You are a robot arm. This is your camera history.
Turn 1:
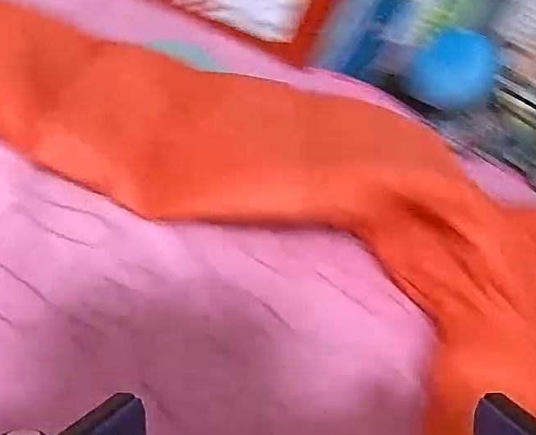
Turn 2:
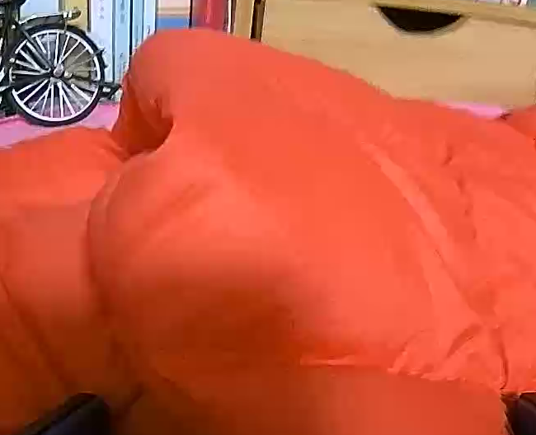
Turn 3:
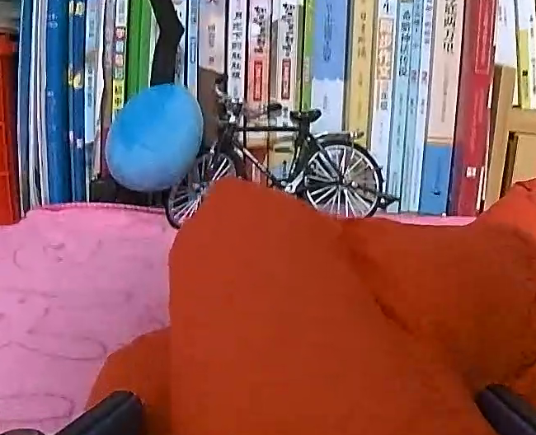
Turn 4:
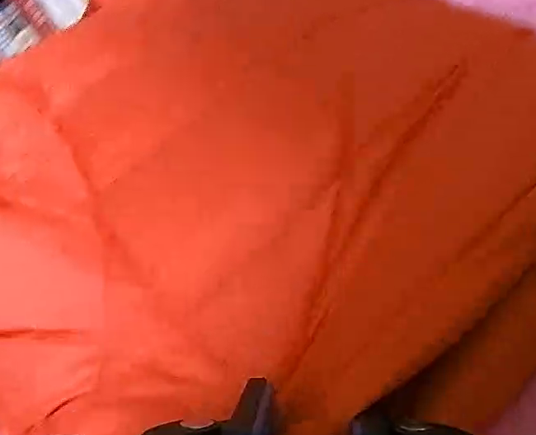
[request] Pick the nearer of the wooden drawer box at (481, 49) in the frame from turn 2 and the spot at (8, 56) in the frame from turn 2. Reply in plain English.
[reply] The spot at (8, 56) in the frame from turn 2, it seems.
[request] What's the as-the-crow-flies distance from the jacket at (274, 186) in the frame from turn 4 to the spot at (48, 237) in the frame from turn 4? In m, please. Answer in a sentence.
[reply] It comes to 0.072 meters.
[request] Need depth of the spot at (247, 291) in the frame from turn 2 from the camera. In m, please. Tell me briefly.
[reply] Looks like 0.115 meters.
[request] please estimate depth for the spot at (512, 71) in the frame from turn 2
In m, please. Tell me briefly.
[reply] Around 0.435 meters.
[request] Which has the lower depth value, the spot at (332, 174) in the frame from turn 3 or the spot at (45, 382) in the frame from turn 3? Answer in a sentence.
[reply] Pretty sure it's the spot at (45, 382) in the frame from turn 3.
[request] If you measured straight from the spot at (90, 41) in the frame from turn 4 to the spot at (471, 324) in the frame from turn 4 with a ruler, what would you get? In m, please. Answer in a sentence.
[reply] My estimate is 0.182 meters.
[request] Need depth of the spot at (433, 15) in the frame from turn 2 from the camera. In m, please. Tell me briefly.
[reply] 0.407 meters or so.
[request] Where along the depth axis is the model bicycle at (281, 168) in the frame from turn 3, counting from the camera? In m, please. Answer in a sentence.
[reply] The model bicycle at (281, 168) in the frame from turn 3 sits about 0.467 meters away.
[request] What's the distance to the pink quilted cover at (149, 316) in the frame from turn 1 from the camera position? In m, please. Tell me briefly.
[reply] Depth: 0.218 meters.
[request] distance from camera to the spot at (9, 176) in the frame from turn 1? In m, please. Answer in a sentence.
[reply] I'd estimate 0.247 meters.
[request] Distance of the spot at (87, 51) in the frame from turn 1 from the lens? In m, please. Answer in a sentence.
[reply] That's 0.312 meters.
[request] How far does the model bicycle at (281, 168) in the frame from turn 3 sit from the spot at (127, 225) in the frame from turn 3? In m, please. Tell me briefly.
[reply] approx 0.123 meters
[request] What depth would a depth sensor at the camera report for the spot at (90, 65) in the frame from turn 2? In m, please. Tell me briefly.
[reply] 0.375 meters.
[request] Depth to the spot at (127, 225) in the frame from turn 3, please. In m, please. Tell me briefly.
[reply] Maybe 0.427 meters.
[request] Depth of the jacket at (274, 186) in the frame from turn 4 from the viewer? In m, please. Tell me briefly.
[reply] Estimated at 0.176 meters.
